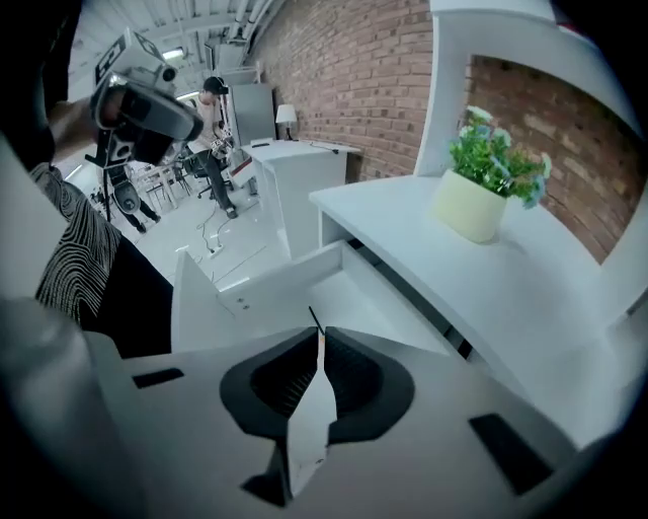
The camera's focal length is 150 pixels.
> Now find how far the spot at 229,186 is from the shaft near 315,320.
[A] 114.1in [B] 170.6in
A
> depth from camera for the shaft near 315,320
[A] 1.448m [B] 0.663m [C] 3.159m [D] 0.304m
D
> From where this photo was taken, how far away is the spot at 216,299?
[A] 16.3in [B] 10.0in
B
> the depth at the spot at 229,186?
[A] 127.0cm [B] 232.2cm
B
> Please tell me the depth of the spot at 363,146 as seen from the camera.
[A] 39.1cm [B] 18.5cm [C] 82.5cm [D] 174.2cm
C
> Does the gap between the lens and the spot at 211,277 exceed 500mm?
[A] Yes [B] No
A
